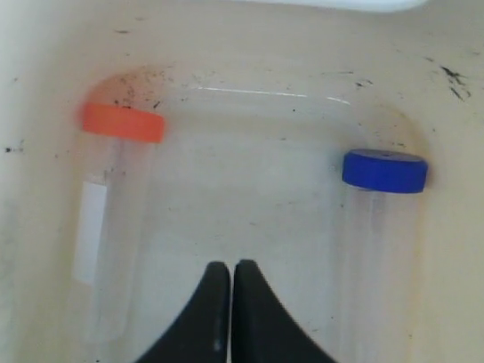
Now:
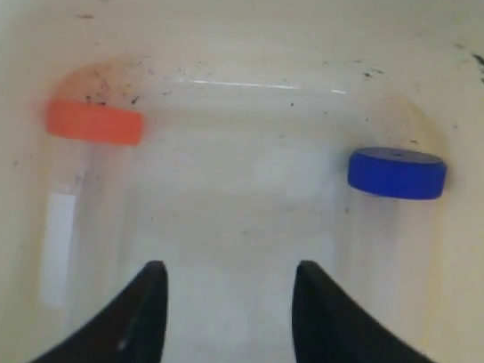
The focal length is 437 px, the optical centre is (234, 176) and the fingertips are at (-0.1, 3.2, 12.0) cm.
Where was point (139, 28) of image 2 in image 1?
[164, 42]
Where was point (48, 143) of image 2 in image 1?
[82, 141]
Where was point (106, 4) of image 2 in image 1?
[141, 21]
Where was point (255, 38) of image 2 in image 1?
[262, 52]
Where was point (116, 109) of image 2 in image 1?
[141, 112]
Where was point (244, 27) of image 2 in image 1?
[252, 42]
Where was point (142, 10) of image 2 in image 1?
[169, 27]
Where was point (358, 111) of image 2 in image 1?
[352, 117]
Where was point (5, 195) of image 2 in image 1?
[48, 183]
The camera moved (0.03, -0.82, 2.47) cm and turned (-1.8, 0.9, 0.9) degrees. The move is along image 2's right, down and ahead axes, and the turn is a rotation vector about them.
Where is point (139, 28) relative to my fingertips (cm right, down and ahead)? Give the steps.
Same point in image 1: (164, 42)
Lens distortion: small
With the camera's turn undone = (164, 42) rotated by (1.8, -0.9, -0.9) degrees = (154, 28)
Disparity in x = 154 − 139 = 15 px
Pixels from centre = 154 − 234 = -80 px
Depth = (focal length × move right − pixels from centre × move ahead) / disparity = (437 × 0.03 − (-80) × 2.47) / 15 = (13.11 − (-197.6)) / 15 = 210.71 / 15 = 14.0 cm
Right of the camera = (x − centre x) × depth / focal length = (139 − 234) × 14.0 / 437 = -3.0 cm
Down from the camera = (y − centre y) × depth / focal length = (28 − 176) × 14.0 / 437 = -4.7 cm
Offset = (right, down, depth) − fingertips = (-3.0, -4.7, 14.0) − (-0.1, 3.2, 12.0) = (-2.9, -7.9, 2.0) cm
Between the fingers? no
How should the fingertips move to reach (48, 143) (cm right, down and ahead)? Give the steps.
Same point in image 1: (82, 141)
Lens distortion: small
With the camera's turn undone = (82, 141) rotated by (1.8, -0.9, -0.9) degrees = (73, 129)
Disparity in x = 73 − 48 = 25 px
Pixels from centre = 73 − 234 = -161 px
Depth = (focal length × move right − pixels from centre × move ahead) / disparity = (437 × 0.03 − (-161) × 2.47) / 25 = (13.11 − (-397.67)) / 25 = 410.78 / 25 = 16.4 cm
Right of the camera = (x − centre x) × depth / focal length = (48 − 234) × 16.4 / 437 = -7.0 cm
Down from the camera = (y − centre y) × depth / focal length = (143 − 176) × 16.4 / 437 = -1.2 cm
Offset = (right, down, depth) − fingertips = (-7.0, -1.2, 16.4) − (-0.1, 3.2, 12.0) = (-6.9, -4.4, 4.4) cm
Between the fingers? no
